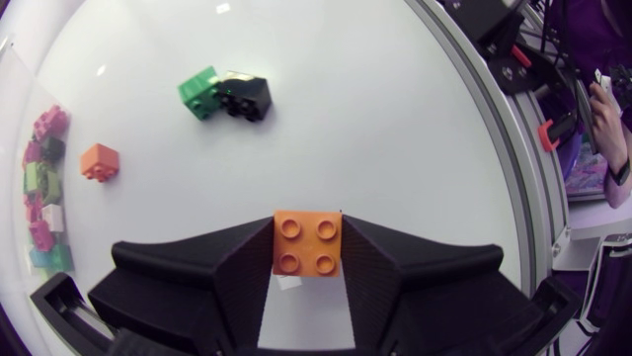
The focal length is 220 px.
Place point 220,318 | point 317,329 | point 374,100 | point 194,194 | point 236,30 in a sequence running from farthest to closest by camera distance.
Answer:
point 236,30 → point 374,100 → point 194,194 → point 317,329 → point 220,318

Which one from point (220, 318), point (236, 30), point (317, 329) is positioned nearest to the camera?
point (220, 318)

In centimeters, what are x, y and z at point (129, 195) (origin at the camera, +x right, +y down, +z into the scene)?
(-15.6, 3.0, 15.1)

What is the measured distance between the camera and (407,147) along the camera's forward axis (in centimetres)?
16.4

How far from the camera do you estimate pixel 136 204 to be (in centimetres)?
15.0

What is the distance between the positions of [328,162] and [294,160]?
0.079 ft

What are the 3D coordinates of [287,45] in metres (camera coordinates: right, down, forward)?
(-0.018, -0.107, 0.189)

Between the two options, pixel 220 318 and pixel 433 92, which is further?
pixel 433 92

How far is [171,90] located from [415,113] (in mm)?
223

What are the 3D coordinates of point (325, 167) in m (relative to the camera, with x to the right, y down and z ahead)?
(0.013, 0.004, 0.159)

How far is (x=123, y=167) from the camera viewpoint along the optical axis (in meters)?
0.16

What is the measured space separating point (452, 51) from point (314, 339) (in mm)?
294

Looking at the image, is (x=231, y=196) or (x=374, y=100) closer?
(x=231, y=196)

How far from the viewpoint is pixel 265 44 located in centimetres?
19.0

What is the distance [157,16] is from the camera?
0.21 m

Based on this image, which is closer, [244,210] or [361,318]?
[361,318]

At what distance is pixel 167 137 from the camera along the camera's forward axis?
0.17 metres

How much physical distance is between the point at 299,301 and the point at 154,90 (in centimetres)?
22.8

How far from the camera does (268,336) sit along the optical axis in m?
0.13

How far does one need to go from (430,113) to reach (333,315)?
0.18 m

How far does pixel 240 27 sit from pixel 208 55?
0.05m

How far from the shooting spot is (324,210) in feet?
0.50

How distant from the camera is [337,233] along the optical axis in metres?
0.09
